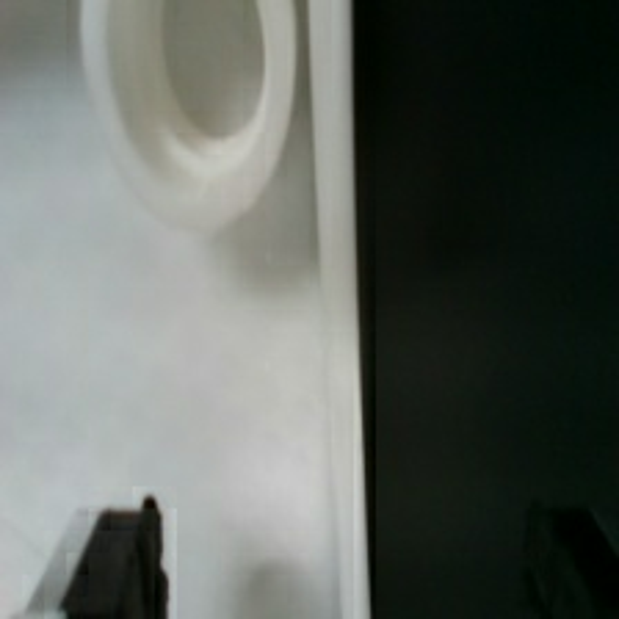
The surface at (15, 156) lies at roughly 96mm from the camera.
The surface at (581, 122) lies at roughly 99mm from the camera.
The surface at (6, 523) lies at roughly 120mm from the camera.
The surface at (291, 435) lies at roughly 115mm from the camera.
The surface at (48, 518) lies at roughly 120mm from the camera.
The surface at (20, 482) lies at roughly 117mm from the camera.
